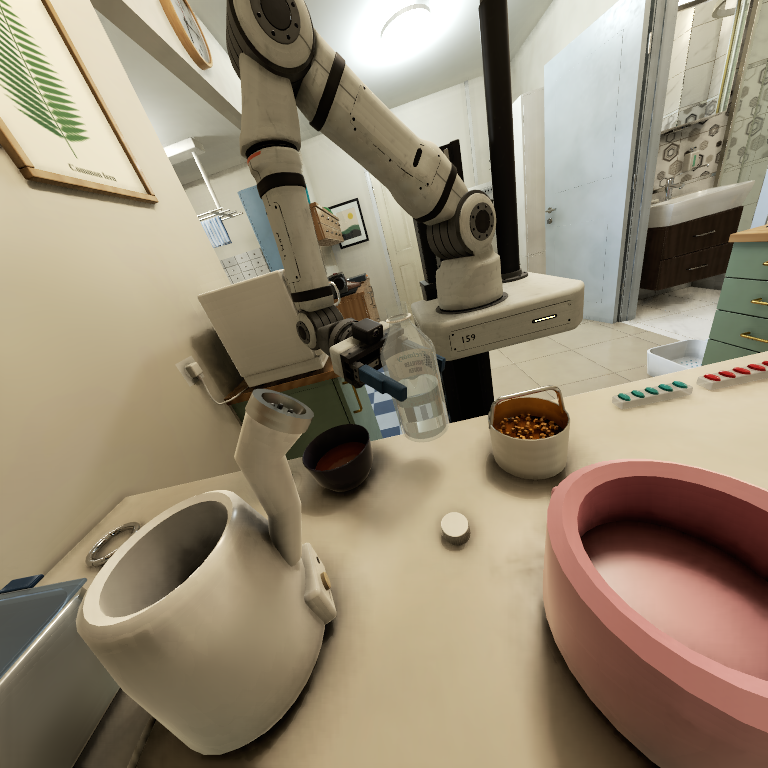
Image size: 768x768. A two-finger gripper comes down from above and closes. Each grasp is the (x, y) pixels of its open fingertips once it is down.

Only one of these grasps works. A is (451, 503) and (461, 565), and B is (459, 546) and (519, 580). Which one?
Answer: A

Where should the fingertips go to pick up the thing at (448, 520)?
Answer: [[433, 535], [478, 527]]

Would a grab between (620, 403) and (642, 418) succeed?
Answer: No

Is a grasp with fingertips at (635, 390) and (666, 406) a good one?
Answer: Yes

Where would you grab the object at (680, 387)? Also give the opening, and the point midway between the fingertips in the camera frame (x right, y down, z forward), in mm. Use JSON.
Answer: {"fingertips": [[652, 384], [684, 404]], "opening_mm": 62, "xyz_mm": [436, 15, 420]}

